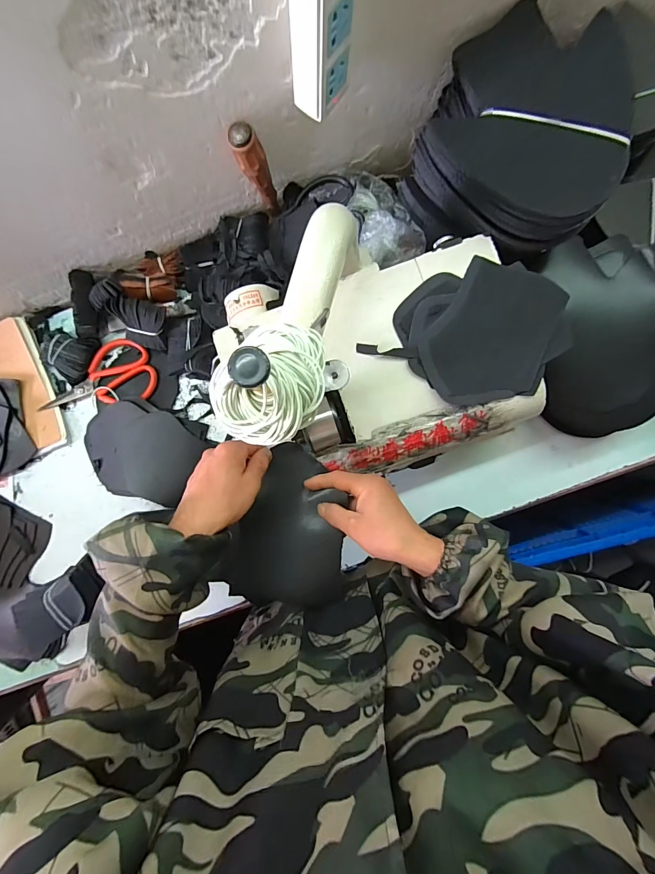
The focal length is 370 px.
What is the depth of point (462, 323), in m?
0.403
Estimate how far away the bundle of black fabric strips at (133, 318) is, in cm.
54.1
